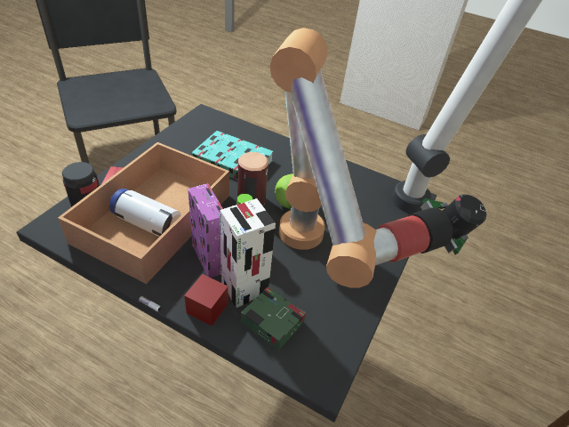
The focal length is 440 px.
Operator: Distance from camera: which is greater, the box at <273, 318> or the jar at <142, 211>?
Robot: jar
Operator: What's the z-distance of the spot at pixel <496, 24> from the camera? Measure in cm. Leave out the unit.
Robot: 81.8
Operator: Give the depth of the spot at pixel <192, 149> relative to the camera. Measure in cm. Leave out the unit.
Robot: 117.3
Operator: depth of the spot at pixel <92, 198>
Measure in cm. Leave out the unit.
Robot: 91.7
